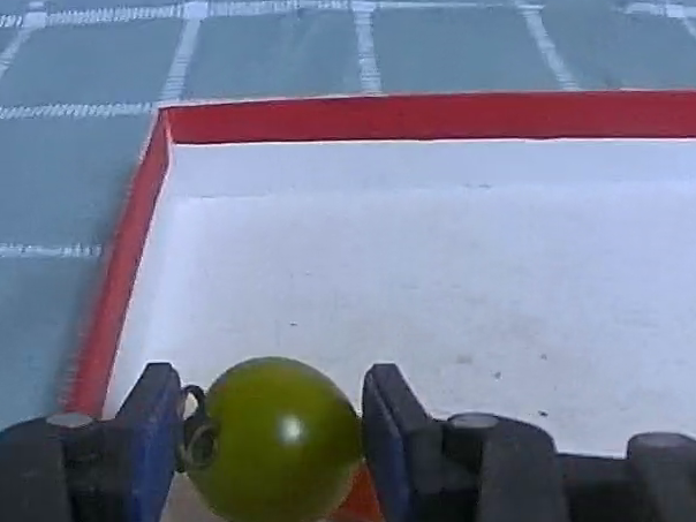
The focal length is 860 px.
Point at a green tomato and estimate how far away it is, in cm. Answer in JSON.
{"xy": [277, 456], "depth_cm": 13.8}
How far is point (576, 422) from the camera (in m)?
0.201
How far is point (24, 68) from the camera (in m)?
0.407
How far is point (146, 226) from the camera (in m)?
0.249
